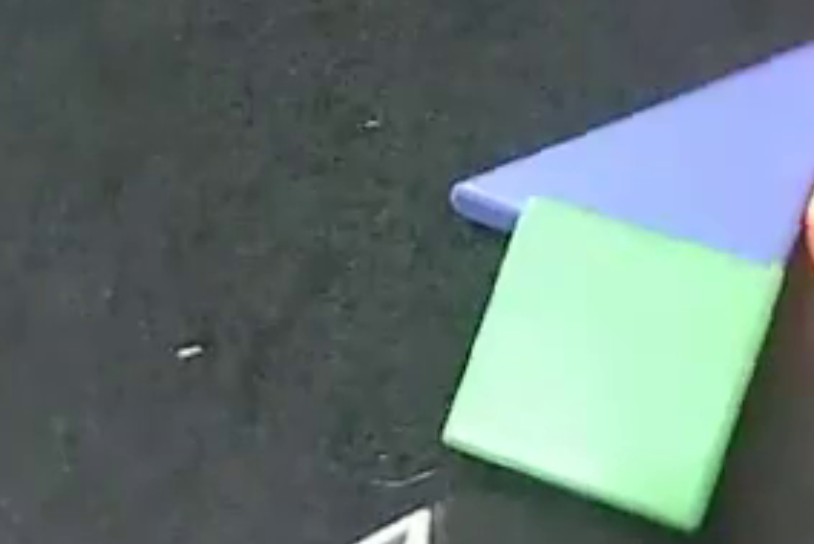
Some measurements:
<question>If the two vertical halves of the frame changed places, would the green square be found to the left of the centre line?</question>
<answer>yes</answer>
<question>Where would you grab the green square, its left or right side, to pull it in toward the middle of the image?</question>
<answer>left</answer>
